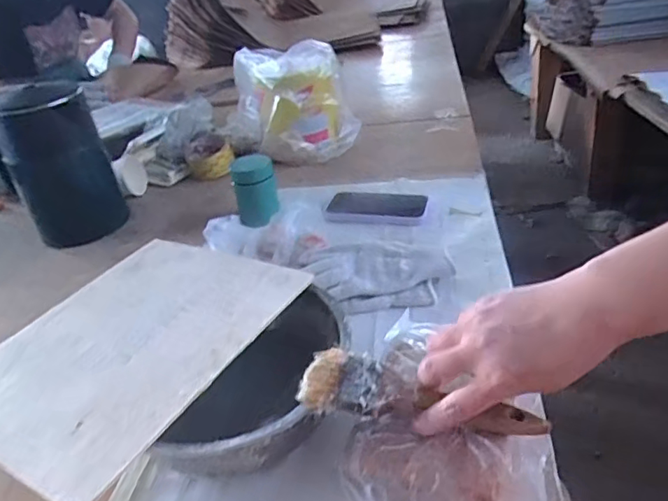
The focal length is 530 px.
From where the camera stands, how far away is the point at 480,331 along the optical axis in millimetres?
366

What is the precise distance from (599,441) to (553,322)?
0.98m

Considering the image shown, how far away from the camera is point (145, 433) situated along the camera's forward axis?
385mm

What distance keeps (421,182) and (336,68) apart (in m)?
0.30

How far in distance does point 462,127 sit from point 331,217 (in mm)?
450

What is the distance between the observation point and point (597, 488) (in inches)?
42.24

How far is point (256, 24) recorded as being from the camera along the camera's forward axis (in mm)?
1838

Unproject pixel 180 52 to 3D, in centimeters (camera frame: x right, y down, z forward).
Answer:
(-56.9, -73.1, 196.1)

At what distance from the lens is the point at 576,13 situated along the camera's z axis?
2.04 m

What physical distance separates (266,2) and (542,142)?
1.44 m

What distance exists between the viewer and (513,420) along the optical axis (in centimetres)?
36.9

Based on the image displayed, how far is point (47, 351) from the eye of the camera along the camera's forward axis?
48.3 centimetres

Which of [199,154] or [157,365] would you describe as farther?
[199,154]

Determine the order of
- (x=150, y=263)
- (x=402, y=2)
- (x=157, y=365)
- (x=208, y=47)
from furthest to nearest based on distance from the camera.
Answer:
(x=402, y=2)
(x=208, y=47)
(x=150, y=263)
(x=157, y=365)

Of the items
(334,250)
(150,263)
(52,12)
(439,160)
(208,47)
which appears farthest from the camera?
(208,47)

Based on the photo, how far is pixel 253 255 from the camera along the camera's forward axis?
2.270ft

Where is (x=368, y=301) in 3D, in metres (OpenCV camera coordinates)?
(0.039, 0.058, 0.602)

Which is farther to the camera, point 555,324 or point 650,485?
point 650,485

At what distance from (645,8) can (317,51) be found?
59.71 inches

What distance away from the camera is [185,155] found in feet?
3.33

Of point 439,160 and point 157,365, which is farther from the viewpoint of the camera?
point 439,160

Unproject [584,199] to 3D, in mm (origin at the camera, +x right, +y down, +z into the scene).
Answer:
(923, -187, 1953)

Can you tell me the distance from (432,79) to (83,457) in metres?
1.22
